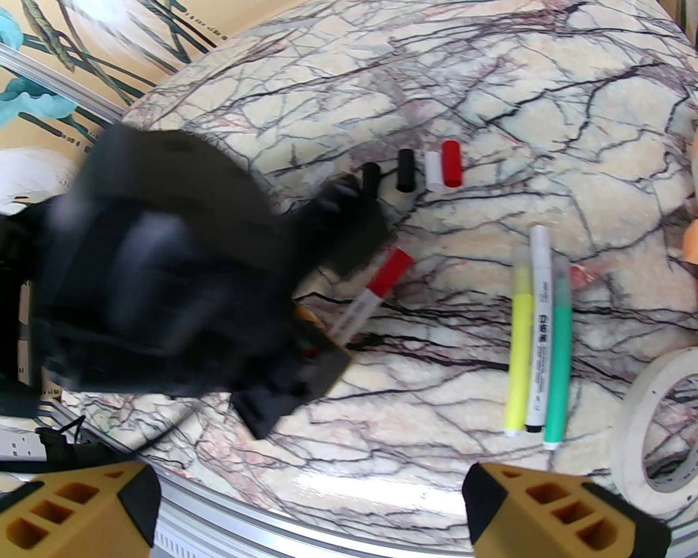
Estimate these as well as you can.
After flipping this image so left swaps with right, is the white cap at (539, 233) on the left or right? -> Left.
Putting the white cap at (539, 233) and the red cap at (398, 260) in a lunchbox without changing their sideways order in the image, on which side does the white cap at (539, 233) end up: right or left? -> Right.
